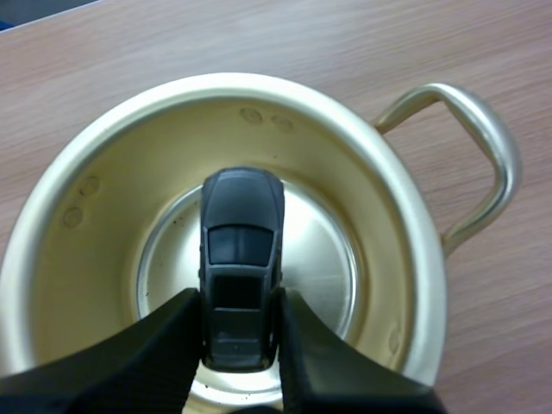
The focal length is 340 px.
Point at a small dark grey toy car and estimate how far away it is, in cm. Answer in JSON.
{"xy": [241, 258], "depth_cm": 9.7}
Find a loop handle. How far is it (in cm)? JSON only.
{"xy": [482, 164], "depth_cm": 18.2}
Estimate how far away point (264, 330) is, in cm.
10.4
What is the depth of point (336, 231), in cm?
17.2
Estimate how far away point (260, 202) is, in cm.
9.9
